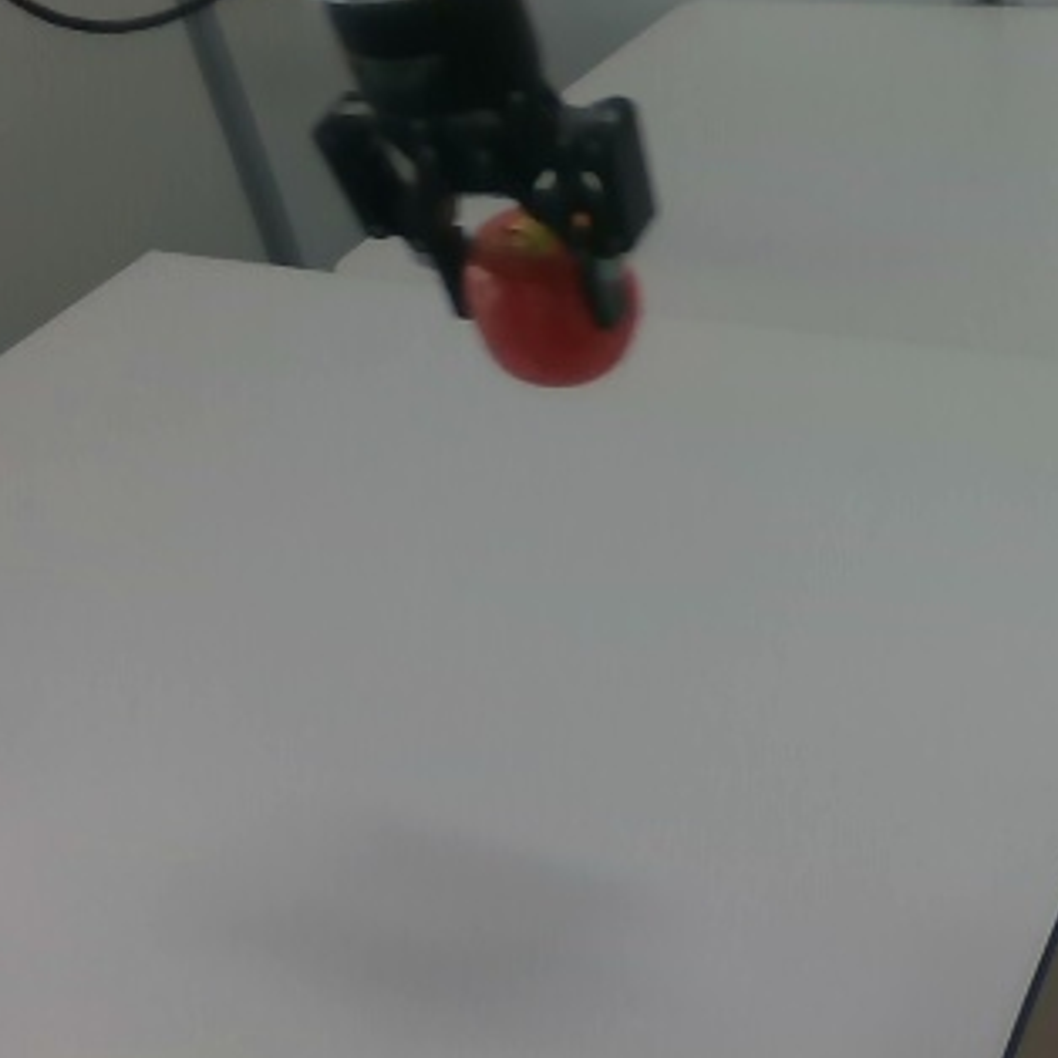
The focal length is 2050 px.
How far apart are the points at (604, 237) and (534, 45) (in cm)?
8.5
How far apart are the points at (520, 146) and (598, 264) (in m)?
0.06
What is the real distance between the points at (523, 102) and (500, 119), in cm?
1.4
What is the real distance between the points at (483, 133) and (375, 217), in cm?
8.1
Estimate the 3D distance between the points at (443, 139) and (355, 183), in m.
0.06
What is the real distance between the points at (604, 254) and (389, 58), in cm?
12.5
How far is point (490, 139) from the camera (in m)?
0.82
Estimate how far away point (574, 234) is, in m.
0.84
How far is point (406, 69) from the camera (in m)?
0.78
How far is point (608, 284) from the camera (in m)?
0.86
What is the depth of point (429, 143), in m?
0.83
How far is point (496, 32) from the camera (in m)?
0.78
